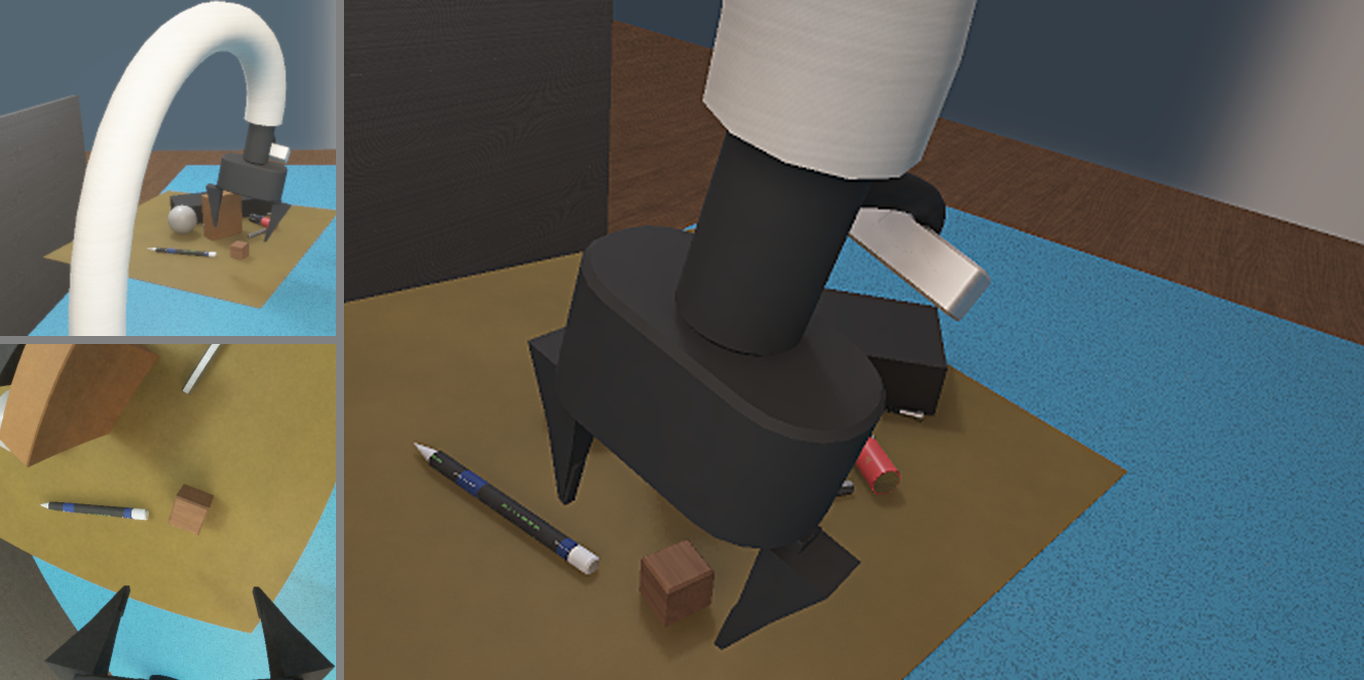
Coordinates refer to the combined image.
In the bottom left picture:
> The pen at pixel (99, 509) is on the left or the right of the end effector?
Left.
> Would moving the gripper 0.03 metres in its pointing direction leave it still before the pen at pixel (99, 509)? Yes or no?
Yes.
> Sideways move to line up with the cube at pixel (190, 508), please.
0.002 metres left.
> If the end effector should aim straight at the driver bit at pixel (204, 363), what in-plane move is needed?
0.006 metres right, 0.137 metres up.
> What is the depth value of the driver bit at pixel (204, 363)?
0.120 metres.
> The cube at pixel (190, 508) relative to the end effector axis, up/down, as seen from the wrist camera?
0.043 metres up.
> I need the approach-axis distance from the fingertips to the cube at pixel (190, 508).
0.031 metres.
